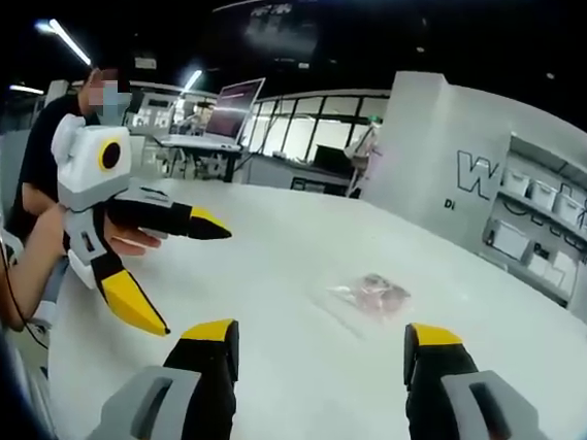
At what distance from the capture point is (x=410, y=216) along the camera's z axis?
2561 millimetres

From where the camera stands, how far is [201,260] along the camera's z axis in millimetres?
277

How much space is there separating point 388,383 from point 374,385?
0.61 inches

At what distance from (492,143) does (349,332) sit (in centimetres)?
305.1

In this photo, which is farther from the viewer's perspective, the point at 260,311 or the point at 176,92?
the point at 176,92

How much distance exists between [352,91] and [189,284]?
477.2cm

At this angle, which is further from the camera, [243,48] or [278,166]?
[243,48]

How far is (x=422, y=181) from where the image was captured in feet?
7.953

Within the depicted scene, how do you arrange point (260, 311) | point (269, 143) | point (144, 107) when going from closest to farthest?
point (260, 311)
point (144, 107)
point (269, 143)

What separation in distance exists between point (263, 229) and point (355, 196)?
2891mm

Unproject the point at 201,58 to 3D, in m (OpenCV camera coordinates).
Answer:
(-2.026, -3.385, 3.386)

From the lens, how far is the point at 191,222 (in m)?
0.208

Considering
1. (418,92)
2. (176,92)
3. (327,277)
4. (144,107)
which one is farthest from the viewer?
(176,92)

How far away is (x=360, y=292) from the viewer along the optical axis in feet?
0.937

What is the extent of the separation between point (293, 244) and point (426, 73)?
3381 mm

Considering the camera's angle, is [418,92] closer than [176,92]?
Yes

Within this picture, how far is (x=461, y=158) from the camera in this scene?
83.80 inches

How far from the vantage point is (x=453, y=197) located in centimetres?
223.4

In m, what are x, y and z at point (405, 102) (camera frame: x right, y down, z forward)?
(1.555, -1.706, 2.508)

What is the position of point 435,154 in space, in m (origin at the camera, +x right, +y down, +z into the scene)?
(1.821, -0.881, 2.324)

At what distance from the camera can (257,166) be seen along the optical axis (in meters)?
2.926

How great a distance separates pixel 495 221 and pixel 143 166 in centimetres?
514.1

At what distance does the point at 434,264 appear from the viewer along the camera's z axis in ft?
1.647
